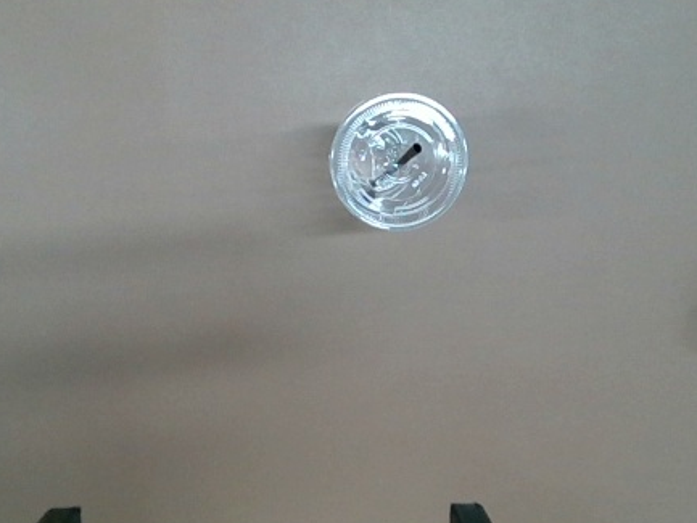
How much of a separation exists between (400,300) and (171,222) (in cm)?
23.4

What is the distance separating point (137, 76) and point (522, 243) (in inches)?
15.46

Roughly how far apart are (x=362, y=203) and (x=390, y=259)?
0.154 meters

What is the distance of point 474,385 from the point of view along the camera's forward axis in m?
0.640

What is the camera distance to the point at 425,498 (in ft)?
2.179

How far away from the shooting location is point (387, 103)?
44.6 centimetres

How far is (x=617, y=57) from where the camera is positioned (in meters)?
0.582

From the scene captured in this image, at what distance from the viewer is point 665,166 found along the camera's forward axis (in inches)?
23.80

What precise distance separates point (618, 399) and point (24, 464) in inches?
24.70

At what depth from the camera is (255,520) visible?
0.660 meters

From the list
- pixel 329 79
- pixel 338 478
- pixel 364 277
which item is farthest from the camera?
pixel 338 478

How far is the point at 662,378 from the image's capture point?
25.57 inches

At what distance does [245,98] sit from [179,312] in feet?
0.707

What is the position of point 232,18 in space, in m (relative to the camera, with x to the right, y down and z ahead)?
(-0.103, -0.216, 0.556)

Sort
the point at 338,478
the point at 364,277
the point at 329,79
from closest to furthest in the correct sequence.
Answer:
the point at 329,79
the point at 364,277
the point at 338,478

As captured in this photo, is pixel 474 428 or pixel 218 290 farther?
pixel 474 428

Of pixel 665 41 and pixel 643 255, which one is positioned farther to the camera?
pixel 643 255

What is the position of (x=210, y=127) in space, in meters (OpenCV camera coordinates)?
(-0.128, -0.123, 0.574)

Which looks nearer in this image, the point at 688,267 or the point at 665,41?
the point at 665,41

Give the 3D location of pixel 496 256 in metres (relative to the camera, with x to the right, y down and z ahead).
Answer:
(0.142, -0.004, 0.614)

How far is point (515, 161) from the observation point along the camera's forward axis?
59.6 cm

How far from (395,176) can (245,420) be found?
0.321 metres

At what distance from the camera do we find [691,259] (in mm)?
625
